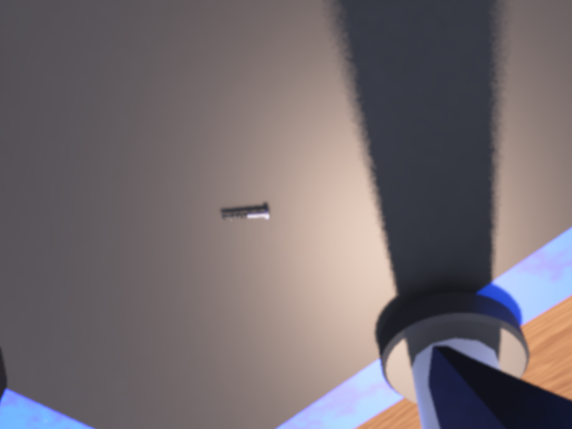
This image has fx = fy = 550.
depth from camera for the spot at x=66, y=325
In inches, please.
14.5 in
Could you estimate how far the spot at x=42, y=100 is from the camera in inches?
10.6 in
Distance from camera to the spot at x=219, y=392 minus distance to the spot at x=489, y=25: what is it in inches?
6.5 in
Which is closest to the camera between the spot at x=295, y=269 and the spot at x=248, y=362?
the spot at x=295, y=269
How far is the spot at x=568, y=133 from where the picture was taken in inches?
10.6 in
How far is the spot at x=295, y=269 from the spot at x=42, y=100 in inches?
6.6 in
